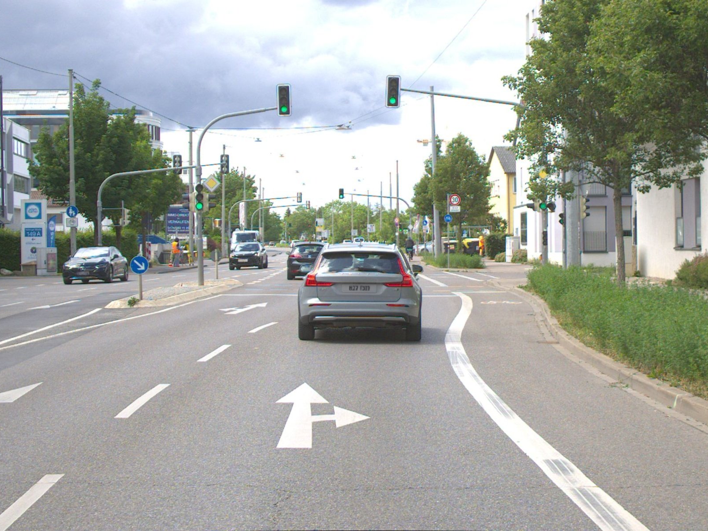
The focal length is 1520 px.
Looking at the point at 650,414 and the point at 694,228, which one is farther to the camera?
the point at 694,228

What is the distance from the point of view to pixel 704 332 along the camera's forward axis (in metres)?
14.7

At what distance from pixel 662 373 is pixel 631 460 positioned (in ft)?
17.2

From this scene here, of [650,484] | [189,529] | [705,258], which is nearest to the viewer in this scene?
[189,529]

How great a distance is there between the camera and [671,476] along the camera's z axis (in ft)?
32.8

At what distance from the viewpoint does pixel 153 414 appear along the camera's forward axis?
13081 mm

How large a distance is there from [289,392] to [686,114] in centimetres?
626

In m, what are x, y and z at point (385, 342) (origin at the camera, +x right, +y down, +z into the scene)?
(0.47, 1.14, 22.71)

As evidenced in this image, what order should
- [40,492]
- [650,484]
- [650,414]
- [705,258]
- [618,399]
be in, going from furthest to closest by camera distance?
[705,258] → [618,399] → [650,414] → [650,484] → [40,492]

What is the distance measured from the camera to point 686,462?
10.7m

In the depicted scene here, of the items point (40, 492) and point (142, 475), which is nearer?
point (40, 492)

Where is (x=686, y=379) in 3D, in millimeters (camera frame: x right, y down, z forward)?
(3345, 1139, 15251)

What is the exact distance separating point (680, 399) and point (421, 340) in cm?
825

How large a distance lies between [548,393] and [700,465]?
4.94 meters

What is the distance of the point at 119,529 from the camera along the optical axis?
317 inches

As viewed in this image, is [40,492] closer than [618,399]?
Yes

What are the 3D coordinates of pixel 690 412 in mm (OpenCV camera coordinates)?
(3002, 1302, 13511)

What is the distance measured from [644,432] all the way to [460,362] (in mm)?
6981

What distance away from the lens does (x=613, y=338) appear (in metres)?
19.3

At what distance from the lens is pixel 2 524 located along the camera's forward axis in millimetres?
8114

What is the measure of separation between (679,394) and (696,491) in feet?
15.8

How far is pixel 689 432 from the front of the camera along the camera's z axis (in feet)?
40.4

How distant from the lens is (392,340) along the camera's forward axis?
2341 centimetres
